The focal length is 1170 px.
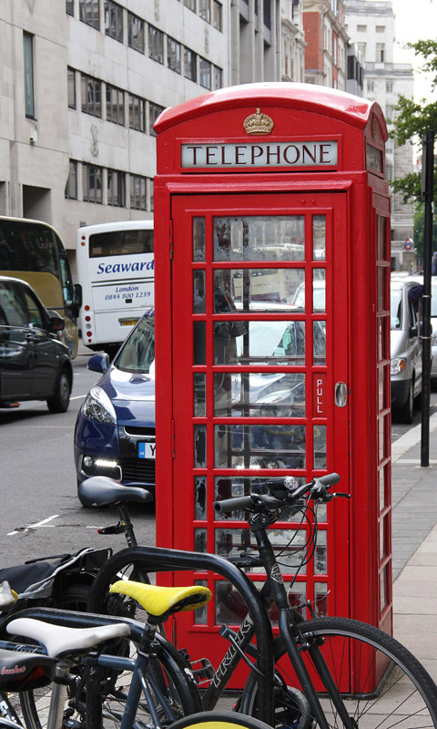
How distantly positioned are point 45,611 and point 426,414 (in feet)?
28.9

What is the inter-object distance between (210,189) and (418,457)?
28.1 feet

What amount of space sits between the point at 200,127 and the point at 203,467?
137cm

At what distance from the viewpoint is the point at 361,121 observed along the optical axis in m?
4.56

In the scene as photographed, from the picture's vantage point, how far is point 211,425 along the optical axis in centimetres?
469

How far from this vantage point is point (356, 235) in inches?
180

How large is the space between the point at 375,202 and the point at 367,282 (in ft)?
1.44

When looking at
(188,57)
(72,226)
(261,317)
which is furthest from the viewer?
(188,57)

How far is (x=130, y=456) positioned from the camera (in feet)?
31.4

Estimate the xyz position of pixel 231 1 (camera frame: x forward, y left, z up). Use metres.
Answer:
(64.62, -0.73, 20.00)

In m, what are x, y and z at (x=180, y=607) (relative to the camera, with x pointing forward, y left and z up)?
(3.07, 0.10, -0.63)

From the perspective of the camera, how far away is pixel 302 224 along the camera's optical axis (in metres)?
4.59

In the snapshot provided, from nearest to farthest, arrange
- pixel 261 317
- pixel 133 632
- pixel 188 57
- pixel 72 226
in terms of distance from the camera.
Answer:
pixel 133 632 < pixel 261 317 < pixel 72 226 < pixel 188 57

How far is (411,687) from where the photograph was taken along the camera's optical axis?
3.55 m

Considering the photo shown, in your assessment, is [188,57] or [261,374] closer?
[261,374]

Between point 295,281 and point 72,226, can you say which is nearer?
point 295,281

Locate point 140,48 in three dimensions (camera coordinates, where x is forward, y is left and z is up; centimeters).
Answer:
(5000, 332, 1346)

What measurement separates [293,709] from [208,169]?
217 centimetres

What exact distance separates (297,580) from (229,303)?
114 cm

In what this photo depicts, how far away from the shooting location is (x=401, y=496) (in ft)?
33.0

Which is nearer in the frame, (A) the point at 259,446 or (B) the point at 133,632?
(B) the point at 133,632

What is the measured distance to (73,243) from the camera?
43844mm

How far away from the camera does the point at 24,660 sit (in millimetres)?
2789
